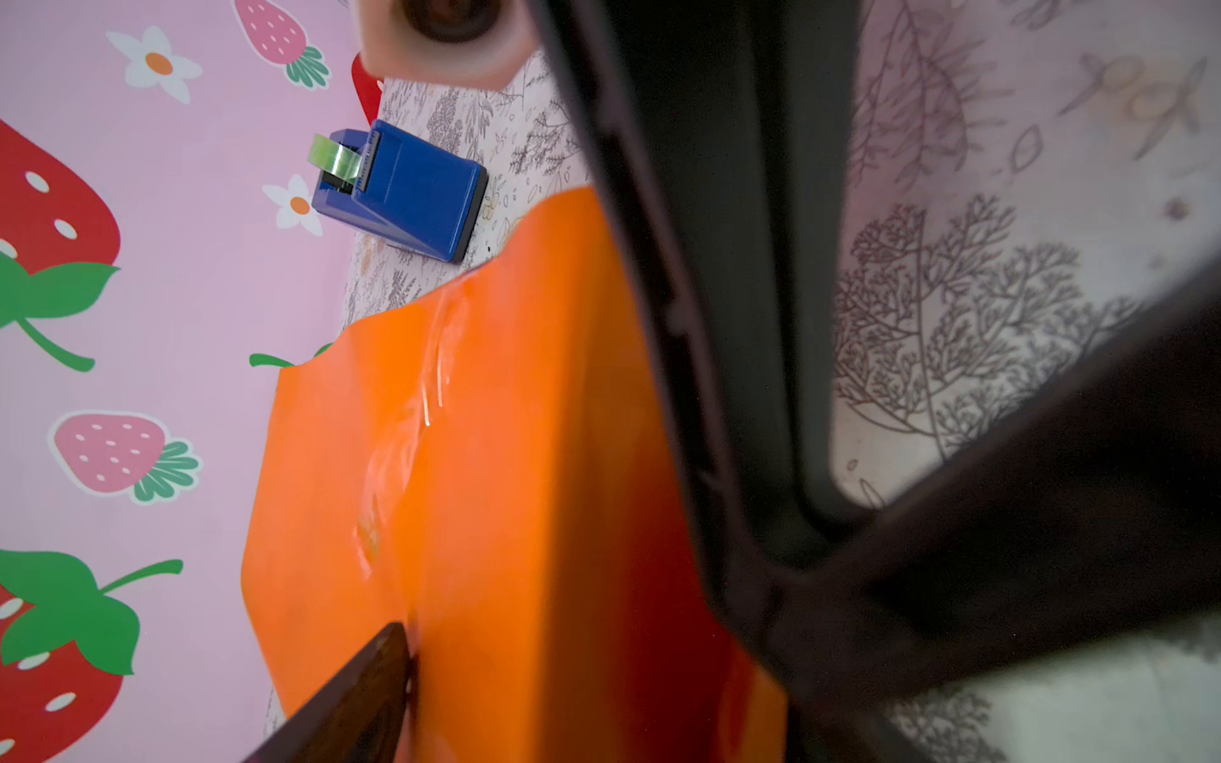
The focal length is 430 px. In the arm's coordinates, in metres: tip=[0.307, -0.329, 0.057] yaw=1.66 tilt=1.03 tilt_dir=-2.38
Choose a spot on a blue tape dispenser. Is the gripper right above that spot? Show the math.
Blue tape dispenser: at (413, 191)
Where the gripper would land: (588, 647)
Gap right in the image ≈ -0.152 m
Gap up in the image ≈ 0.204 m
Image right, in the arm's axes = (cos(yaw), sin(yaw)) = (cos(1.66), sin(1.66)) = (-0.089, 0.996)
Image up, in the arm's axes = (-sin(yaw), cos(yaw)) = (-0.996, -0.089)
Move = gap right * image right + gap up * image up = -0.152 * (-0.089, 0.996) + 0.204 * (-0.996, -0.089) = (-0.190, -0.170) m
Goal = tip + move = (0.307, -0.329) + (-0.190, -0.170) = (0.117, -0.499) m
Distance to move = sqrt((-0.190)^2 + (-0.170)^2) = 0.255 m
Lined up (within 0.02 m)? 0.255 >= 0.02, so no
